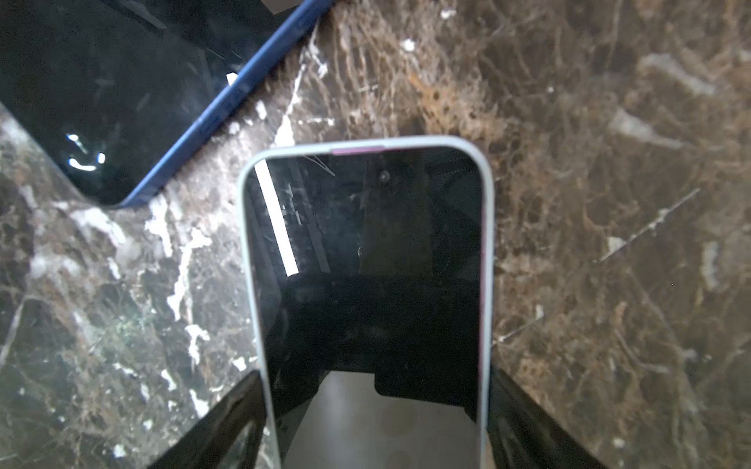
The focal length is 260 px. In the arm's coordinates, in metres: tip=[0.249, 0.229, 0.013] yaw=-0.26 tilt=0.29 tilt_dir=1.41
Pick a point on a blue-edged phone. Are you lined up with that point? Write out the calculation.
Blue-edged phone: pixel (114, 93)
Where the gripper would land: (372, 382)
Gap right in the image: about -0.076 m
Gap up in the image: about 0.090 m
Image right, in the arm's axes = (cos(yaw), sin(yaw)) = (cos(-0.26), sin(-0.26)) = (0.966, -0.257)
Image up, in the arm's axes = (-sin(yaw), cos(yaw)) = (0.257, 0.966)
Move = gap right * image right + gap up * image up = -0.076 * (0.966, -0.257) + 0.090 * (0.257, 0.966) = (-0.050, 0.106) m
Goal = tip + move = (0.249, 0.229) + (-0.050, 0.106) = (0.199, 0.335) m
Distance to move = sqrt((-0.050)^2 + 0.106^2) = 0.117 m
Lined up (within 0.02 m)? 0.117 >= 0.02, so no
